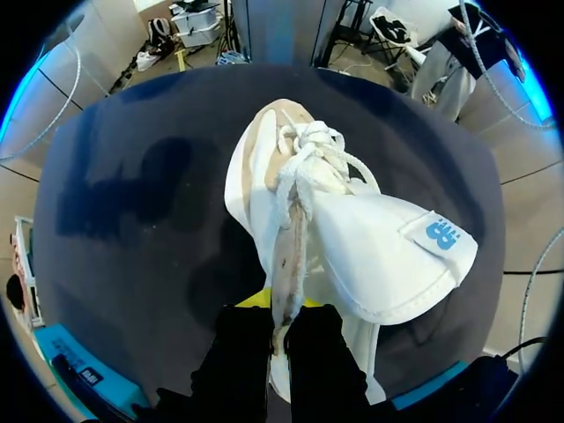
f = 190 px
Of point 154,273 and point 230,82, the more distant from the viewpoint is point 230,82.
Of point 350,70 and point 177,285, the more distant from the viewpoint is point 350,70.
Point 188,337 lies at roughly 7.6 inches from the camera.
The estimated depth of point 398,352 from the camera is 7.8 inches.
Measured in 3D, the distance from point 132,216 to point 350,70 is 71.5 inches.
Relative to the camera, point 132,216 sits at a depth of 8.4 inches.
